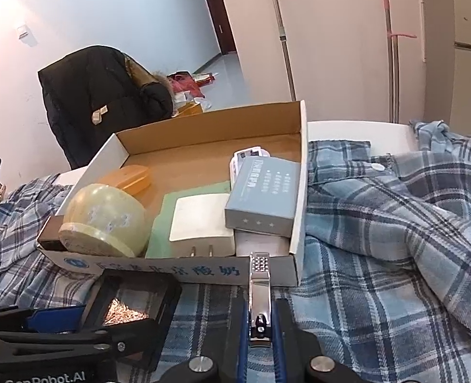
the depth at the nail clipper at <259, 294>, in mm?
130 mm

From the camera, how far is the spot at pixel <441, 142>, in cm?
24.2 cm

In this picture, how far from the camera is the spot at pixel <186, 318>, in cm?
19.2 cm

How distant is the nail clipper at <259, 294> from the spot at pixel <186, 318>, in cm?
8.7 cm

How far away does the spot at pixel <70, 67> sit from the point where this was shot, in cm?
117.8 cm

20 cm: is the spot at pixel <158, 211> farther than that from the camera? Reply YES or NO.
YES

